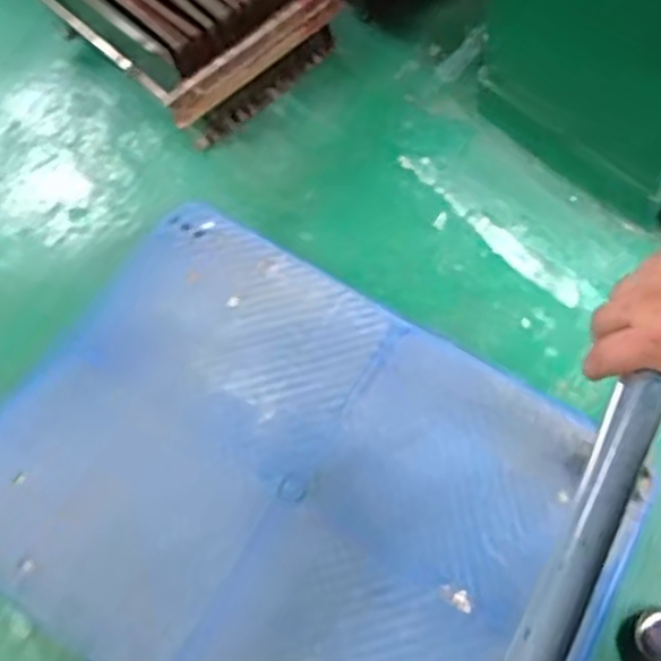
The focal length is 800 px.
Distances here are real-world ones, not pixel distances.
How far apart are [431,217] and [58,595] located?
31.75 inches

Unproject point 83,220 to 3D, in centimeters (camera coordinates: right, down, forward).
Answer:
(-45.1, -22.5, 160.3)

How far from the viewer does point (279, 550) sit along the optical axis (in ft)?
3.827

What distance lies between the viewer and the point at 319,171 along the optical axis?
157.7cm

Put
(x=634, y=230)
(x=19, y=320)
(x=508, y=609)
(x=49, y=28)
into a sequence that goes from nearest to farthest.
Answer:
(x=508, y=609) < (x=634, y=230) < (x=19, y=320) < (x=49, y=28)

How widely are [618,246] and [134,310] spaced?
0.835 m

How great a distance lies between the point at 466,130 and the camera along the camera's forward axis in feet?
5.164

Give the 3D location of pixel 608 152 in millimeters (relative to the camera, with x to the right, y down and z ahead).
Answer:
(507, -322, 1366)

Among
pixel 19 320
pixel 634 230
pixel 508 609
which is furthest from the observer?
pixel 19 320

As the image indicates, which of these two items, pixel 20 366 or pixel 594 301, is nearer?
pixel 594 301

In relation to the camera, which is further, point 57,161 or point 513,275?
point 57,161

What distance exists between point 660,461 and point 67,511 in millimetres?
871

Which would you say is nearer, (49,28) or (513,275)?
(513,275)

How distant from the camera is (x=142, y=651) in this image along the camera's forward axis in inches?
45.22

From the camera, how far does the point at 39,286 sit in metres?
1.582

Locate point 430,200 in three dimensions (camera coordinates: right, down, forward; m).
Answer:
(0.196, -0.253, 1.517)

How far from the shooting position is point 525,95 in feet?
4.629

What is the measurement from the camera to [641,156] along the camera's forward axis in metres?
1.317

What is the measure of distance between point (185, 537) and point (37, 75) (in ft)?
3.428

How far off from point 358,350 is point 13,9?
1.163m

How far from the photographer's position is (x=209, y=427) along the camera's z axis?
1.256 meters

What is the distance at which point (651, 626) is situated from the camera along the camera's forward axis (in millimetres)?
1199

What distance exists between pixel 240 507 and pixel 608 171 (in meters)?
0.824
